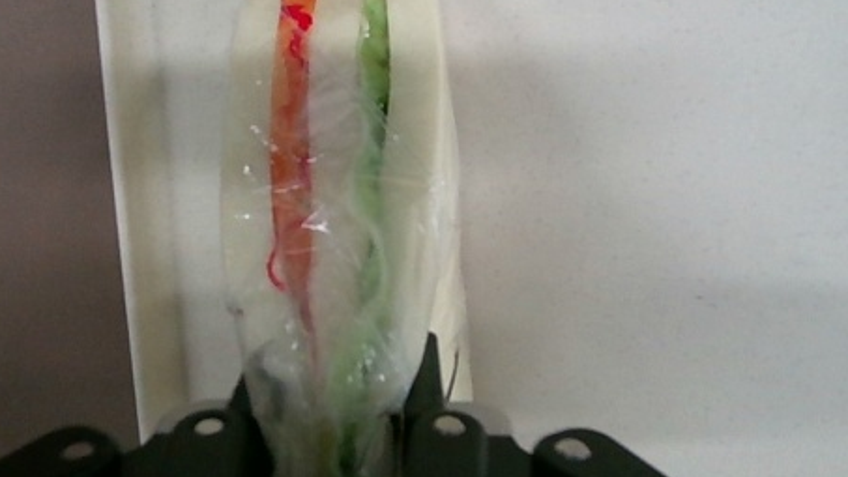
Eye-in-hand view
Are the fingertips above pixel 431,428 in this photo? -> yes
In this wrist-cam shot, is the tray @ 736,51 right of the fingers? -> yes
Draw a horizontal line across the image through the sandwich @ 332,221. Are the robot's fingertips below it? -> yes
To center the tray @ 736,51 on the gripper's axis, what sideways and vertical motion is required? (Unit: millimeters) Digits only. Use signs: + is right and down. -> 96, -70
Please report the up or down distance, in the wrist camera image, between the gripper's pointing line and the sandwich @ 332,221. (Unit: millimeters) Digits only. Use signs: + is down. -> -41
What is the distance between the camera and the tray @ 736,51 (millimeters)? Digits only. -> 182
